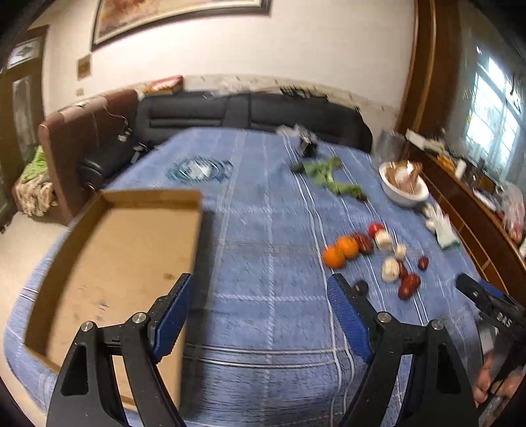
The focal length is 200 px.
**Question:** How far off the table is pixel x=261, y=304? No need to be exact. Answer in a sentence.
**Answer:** It's 0.00m up.

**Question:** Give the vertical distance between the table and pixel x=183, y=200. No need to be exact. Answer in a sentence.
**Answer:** It's 0.02m up.

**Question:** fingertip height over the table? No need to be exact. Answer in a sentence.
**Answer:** The tips are 0.10m up.

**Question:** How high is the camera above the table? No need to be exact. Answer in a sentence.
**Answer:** The camera is at 0.21m.

